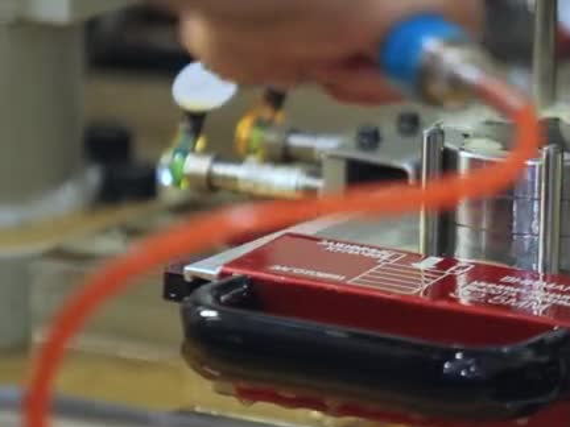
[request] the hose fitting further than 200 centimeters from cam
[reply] No
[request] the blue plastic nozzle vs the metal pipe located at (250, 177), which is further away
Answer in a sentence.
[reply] The metal pipe is farther.
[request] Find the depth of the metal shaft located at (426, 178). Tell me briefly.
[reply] Close to 128 centimeters.
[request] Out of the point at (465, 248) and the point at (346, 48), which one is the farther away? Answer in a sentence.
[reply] The point at (465, 248) sits farther back.
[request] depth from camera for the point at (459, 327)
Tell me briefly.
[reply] 122 centimeters.
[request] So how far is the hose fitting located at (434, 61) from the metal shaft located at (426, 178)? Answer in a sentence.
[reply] That's roughly 33 centimeters.
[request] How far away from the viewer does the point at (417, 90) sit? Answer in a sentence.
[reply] The point at (417, 90) sits about 96 centimeters away.
